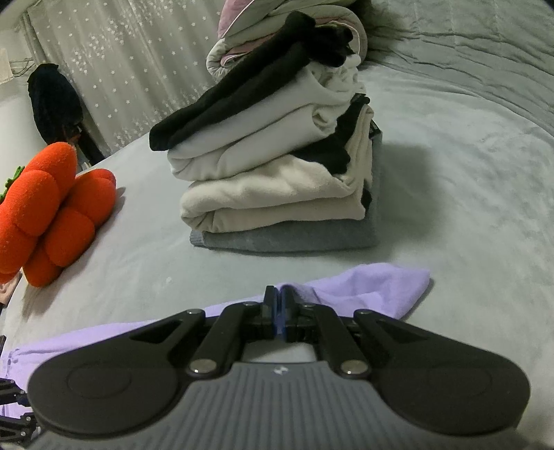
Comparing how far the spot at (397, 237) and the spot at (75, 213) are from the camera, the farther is the spot at (75, 213).
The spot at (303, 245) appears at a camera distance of 22.6 cm.
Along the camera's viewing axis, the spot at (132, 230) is 43.4 cm out.
